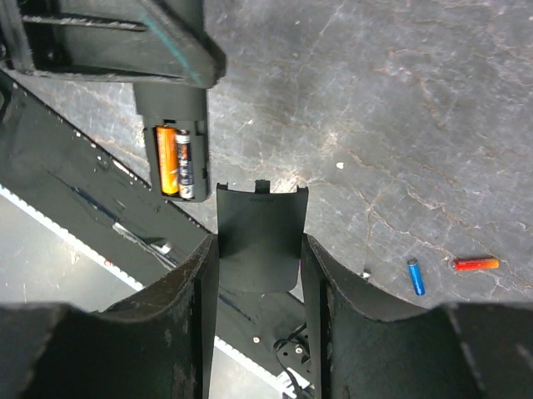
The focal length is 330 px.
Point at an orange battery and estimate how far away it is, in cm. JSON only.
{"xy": [167, 150], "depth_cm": 18.4}
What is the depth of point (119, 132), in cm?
33.7
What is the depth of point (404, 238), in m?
0.346
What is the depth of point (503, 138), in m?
0.300
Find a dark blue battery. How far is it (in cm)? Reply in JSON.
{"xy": [413, 263], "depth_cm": 34.9}
